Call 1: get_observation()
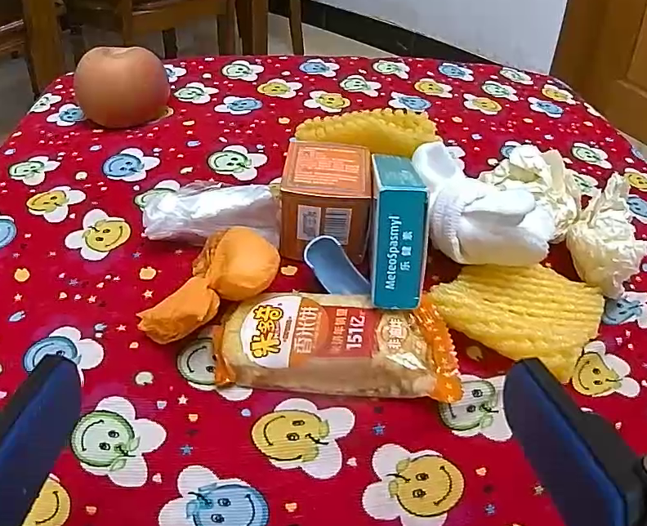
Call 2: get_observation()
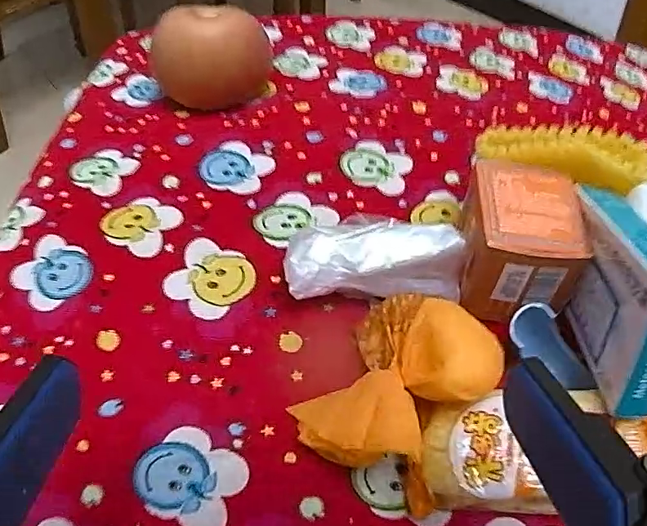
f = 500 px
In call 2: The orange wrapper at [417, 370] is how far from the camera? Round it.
15 centimetres
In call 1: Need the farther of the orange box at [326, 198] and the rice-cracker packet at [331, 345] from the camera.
The orange box
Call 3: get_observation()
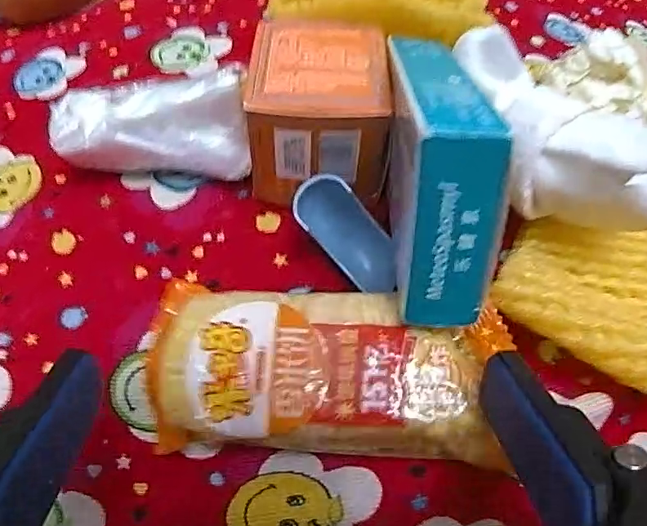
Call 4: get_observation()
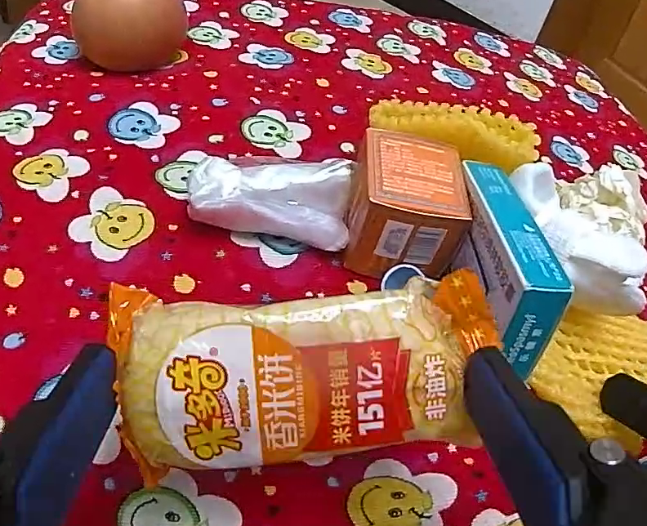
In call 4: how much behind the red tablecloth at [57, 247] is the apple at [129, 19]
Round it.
6 centimetres
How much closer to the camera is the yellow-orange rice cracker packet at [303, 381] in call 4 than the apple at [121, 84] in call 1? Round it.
23 centimetres
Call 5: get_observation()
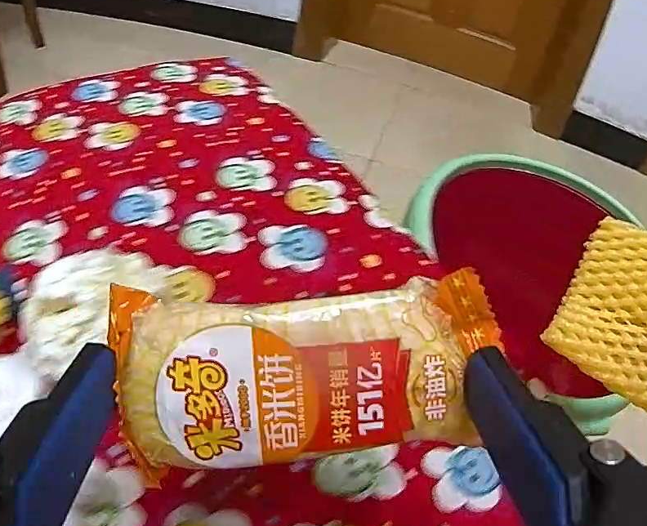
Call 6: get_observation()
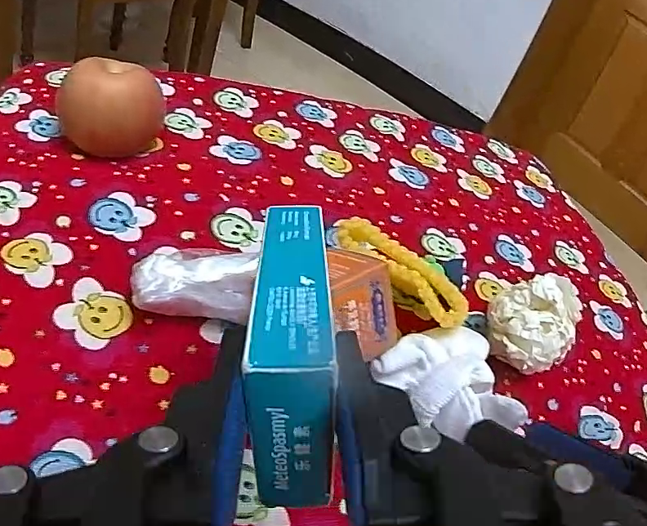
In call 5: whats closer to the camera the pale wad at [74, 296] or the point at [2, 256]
The pale wad at [74, 296]
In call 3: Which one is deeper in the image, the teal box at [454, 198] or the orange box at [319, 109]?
The orange box
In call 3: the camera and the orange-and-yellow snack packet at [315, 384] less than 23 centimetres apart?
Yes
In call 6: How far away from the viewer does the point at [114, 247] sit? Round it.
26 centimetres
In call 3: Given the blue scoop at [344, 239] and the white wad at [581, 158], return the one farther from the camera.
The blue scoop
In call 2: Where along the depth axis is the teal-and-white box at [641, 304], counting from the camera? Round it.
13 centimetres
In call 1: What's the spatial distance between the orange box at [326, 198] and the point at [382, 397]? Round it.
10 centimetres
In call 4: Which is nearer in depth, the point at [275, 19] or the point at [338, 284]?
The point at [338, 284]
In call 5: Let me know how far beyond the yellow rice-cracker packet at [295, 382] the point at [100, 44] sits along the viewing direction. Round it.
149 centimetres
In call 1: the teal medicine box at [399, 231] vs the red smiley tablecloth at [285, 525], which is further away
The teal medicine box
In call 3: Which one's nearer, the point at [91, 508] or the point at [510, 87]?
The point at [91, 508]
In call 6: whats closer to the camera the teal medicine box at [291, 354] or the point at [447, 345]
The teal medicine box at [291, 354]
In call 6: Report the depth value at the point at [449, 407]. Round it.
22 centimetres
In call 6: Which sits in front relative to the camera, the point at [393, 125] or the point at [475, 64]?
The point at [393, 125]
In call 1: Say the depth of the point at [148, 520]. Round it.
16 centimetres
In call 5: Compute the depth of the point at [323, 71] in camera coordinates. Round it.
163 centimetres
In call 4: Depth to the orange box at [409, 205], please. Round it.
19 centimetres
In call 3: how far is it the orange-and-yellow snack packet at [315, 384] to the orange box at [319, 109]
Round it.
8 centimetres
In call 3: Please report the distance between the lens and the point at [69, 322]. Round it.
15 centimetres
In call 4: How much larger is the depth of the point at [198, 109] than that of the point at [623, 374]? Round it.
9 centimetres
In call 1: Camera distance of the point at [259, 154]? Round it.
34 centimetres
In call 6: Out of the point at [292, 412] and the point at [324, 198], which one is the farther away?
The point at [324, 198]
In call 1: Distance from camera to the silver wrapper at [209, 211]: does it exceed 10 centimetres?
Yes
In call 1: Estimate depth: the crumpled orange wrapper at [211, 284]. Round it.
21 centimetres
